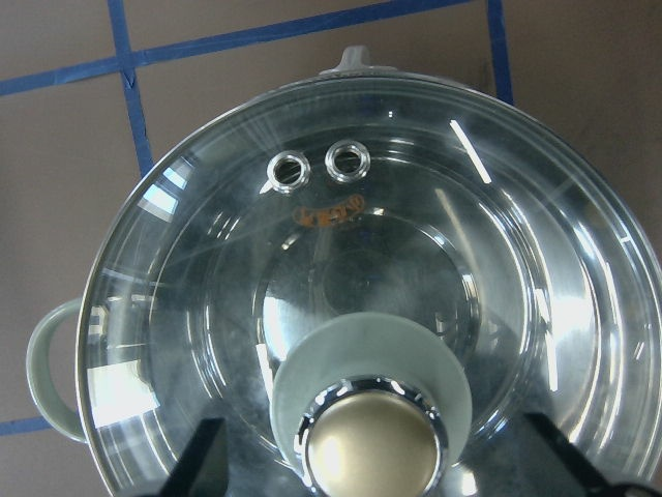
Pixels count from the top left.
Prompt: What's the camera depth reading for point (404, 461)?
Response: Around 13.2 cm

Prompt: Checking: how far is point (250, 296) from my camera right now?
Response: Around 27.1 cm

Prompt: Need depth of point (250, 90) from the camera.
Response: Around 31.4 cm

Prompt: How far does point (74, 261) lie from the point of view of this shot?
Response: Around 33.4 cm

